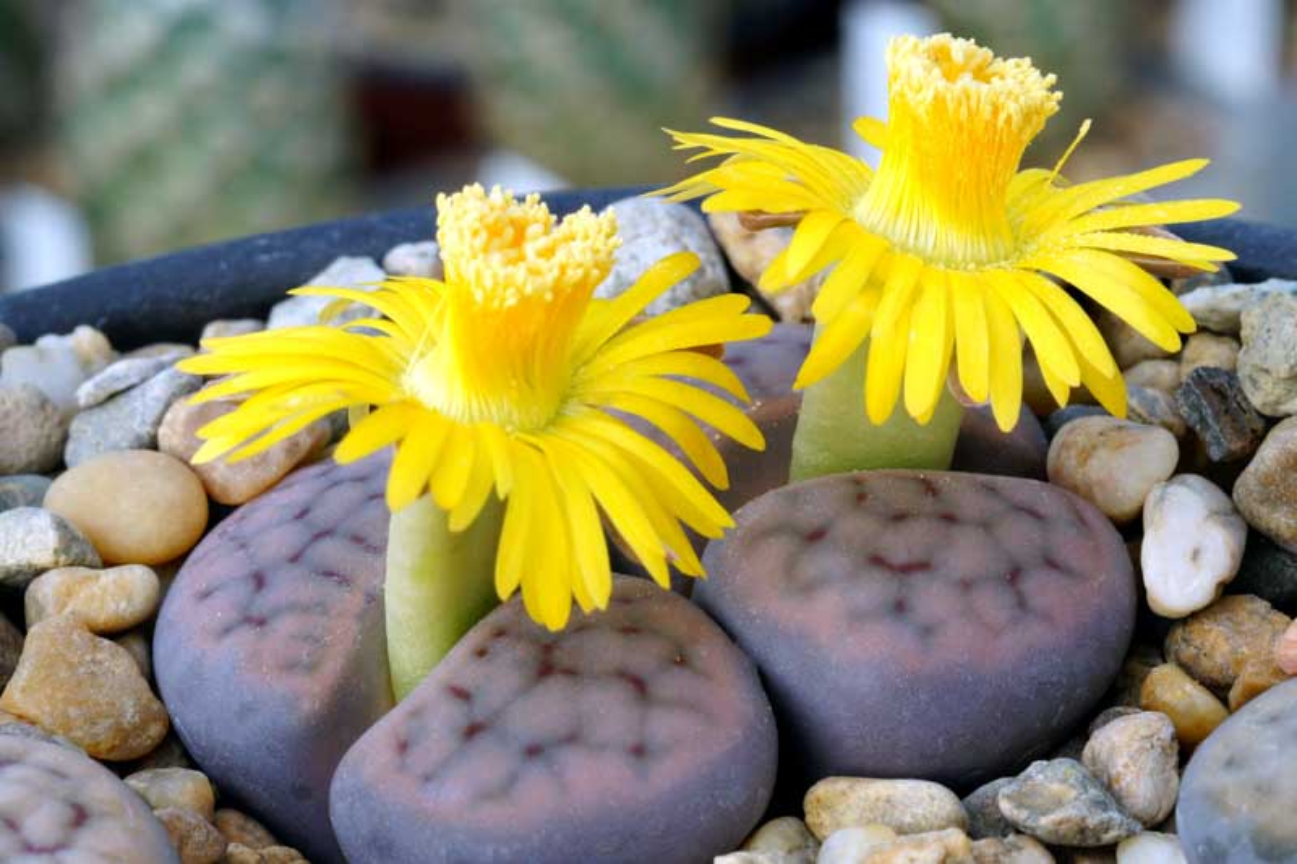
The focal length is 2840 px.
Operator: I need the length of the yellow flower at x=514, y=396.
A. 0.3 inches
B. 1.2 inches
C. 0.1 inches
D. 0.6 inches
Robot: B. 1.2 inches
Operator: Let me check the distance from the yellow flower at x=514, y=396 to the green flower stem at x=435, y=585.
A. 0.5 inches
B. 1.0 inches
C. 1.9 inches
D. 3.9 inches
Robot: A. 0.5 inches
